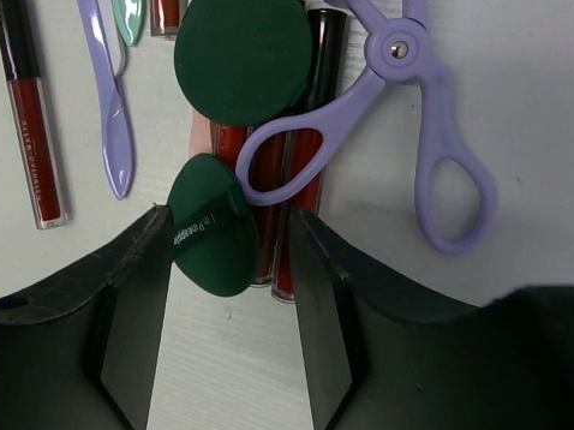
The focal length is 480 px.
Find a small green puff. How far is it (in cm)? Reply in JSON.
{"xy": [210, 251], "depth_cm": 16.4}
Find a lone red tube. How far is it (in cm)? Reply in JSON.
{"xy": [30, 123], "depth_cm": 19.9}
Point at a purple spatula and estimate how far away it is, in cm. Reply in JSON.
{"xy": [107, 91], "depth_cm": 19.1}
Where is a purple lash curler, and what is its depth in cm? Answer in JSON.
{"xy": [398, 52], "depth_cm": 14.2}
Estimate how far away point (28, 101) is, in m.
0.198
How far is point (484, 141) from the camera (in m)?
0.150
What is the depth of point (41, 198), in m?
0.203
